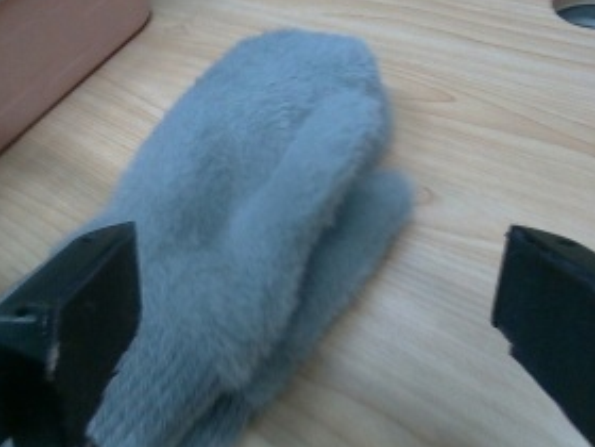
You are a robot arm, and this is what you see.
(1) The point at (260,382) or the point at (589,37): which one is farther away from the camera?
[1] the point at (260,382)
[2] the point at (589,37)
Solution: 2
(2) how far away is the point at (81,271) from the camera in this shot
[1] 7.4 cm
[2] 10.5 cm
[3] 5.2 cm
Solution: 1
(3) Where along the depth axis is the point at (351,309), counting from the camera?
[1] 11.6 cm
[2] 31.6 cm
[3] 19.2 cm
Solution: 3
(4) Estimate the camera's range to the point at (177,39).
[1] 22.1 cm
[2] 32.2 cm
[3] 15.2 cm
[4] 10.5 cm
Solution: 2
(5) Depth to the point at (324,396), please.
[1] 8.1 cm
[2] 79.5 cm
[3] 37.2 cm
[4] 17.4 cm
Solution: 4
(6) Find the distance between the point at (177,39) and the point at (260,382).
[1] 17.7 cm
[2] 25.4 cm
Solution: 2
